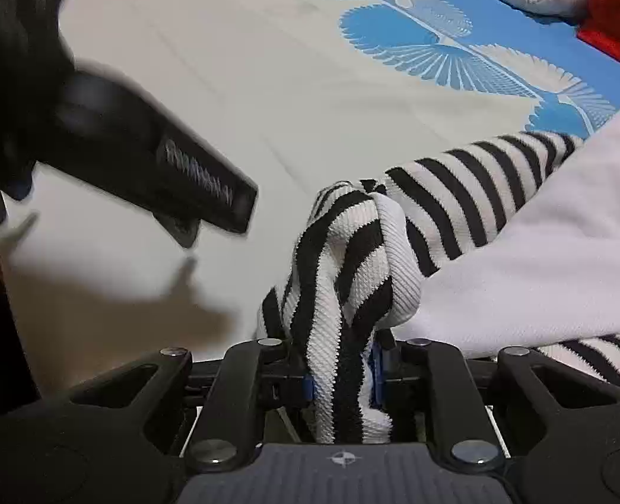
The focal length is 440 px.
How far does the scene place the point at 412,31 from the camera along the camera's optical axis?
0.544m

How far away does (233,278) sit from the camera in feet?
0.839

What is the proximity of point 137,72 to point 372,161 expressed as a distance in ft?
0.817

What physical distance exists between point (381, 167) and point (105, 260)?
21.3cm

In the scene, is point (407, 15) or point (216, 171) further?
point (407, 15)

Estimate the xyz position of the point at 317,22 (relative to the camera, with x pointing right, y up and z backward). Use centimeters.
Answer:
(0.5, 29.0, -51.5)

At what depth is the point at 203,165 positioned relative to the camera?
0.512 ft

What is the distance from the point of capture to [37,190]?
277mm

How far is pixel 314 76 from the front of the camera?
1.377ft

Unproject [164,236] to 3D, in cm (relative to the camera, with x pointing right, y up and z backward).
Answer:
(-9.1, 0.9, -26.8)

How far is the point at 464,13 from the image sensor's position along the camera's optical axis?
0.647 meters

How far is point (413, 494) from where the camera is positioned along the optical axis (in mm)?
51

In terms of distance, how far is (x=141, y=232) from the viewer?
0.267 meters

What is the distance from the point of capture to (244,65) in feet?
1.372

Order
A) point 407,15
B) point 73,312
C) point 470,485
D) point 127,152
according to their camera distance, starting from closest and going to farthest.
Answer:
point 470,485, point 127,152, point 73,312, point 407,15

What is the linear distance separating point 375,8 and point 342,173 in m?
0.406

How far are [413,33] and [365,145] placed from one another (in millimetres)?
295

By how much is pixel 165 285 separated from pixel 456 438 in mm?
212

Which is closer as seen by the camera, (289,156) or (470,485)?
(470,485)

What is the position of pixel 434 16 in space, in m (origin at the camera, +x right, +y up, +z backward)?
(0.189, 0.366, -0.606)

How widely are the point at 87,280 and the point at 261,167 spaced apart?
14.9 centimetres

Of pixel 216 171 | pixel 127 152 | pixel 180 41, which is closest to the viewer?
pixel 127 152

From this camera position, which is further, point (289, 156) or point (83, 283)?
point (289, 156)
